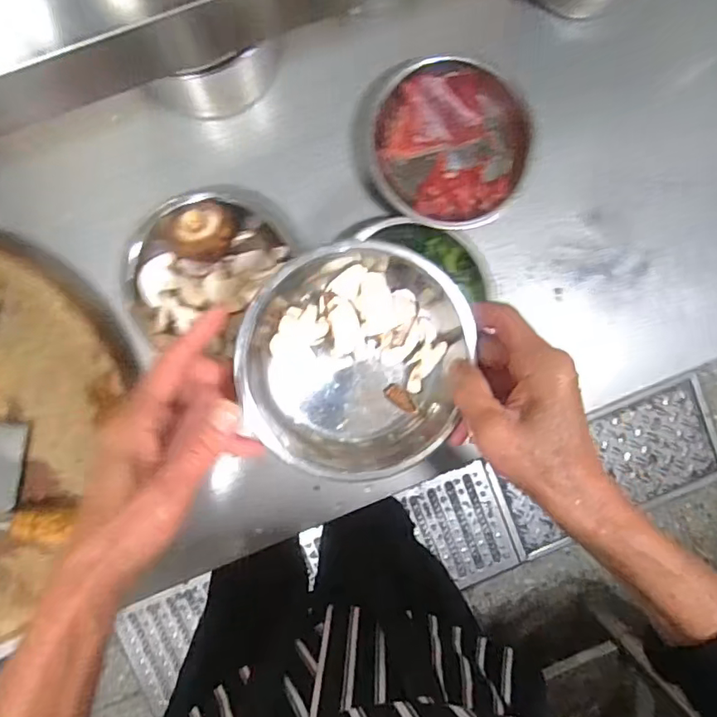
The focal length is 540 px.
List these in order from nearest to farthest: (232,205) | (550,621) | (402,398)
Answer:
(402,398) < (232,205) < (550,621)

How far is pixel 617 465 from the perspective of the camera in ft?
4.39

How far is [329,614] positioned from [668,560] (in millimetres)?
297

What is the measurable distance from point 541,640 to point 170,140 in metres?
1.36

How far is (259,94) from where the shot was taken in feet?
1.60

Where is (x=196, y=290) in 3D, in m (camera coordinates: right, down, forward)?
(-0.137, -0.057, 0.456)

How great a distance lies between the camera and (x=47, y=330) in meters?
0.44

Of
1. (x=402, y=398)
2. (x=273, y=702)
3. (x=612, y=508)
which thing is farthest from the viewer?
(x=273, y=702)

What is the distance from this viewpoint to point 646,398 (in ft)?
4.38

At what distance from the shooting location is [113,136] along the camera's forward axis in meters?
0.48

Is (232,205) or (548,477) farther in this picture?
(232,205)

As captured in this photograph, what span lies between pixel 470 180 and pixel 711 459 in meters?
1.25

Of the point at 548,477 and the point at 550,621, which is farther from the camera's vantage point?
the point at 550,621

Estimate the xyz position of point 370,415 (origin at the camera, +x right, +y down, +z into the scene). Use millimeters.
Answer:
(8, 39, 368)

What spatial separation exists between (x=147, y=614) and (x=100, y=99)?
120.1 centimetres

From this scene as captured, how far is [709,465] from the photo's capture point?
1365 mm

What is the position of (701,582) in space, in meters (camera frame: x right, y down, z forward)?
(0.196, 0.128, 0.305)

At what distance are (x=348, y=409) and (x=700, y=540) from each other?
1370 millimetres

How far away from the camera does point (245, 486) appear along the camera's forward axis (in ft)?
1.64

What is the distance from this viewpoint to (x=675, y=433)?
53.09 inches

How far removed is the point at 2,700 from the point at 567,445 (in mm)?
327

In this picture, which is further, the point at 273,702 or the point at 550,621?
the point at 550,621

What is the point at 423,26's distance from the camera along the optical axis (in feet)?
1.61
